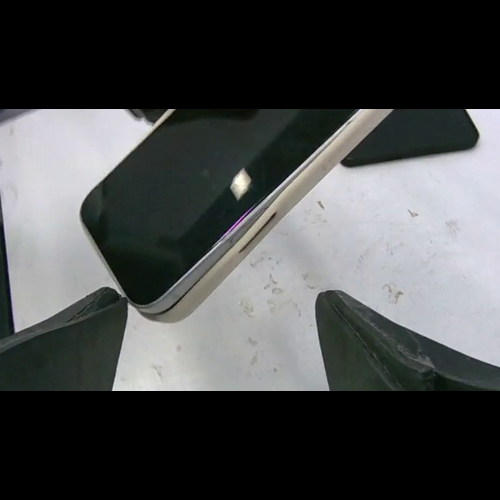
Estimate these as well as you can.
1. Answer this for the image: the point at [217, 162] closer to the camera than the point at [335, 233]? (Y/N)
Y
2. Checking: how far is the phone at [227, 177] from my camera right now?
0.151 m
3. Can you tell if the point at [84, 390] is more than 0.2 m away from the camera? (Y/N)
N
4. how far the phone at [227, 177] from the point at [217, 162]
0.009 m
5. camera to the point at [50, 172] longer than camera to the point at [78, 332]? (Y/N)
Y
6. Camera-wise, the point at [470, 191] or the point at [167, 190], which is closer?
The point at [167, 190]
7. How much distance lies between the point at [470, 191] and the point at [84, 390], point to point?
0.436 m
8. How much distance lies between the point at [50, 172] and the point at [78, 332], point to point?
0.515 m
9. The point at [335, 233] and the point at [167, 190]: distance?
0.297 m
